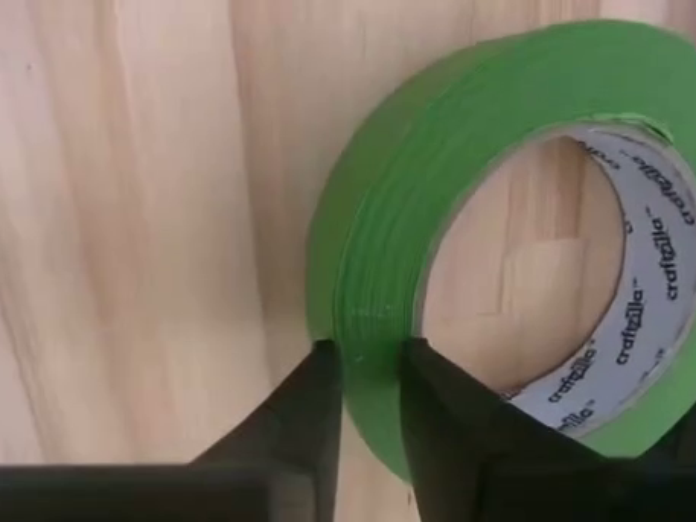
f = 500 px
The green tape roll at (x=529, y=229) is to the right of the end effector, true?
(A) No (B) Yes
B
What distance along the pointing axis separates the jaws from the green tape roll at (x=529, y=229)?
(A) 20mm (B) 63mm (C) 11mm (D) 35mm
D
How far do you have to raise or lower the gripper, in its own frame, to point straight at the green tape roll at (x=529, y=229)?
(A) 21mm down (B) 21mm up
B
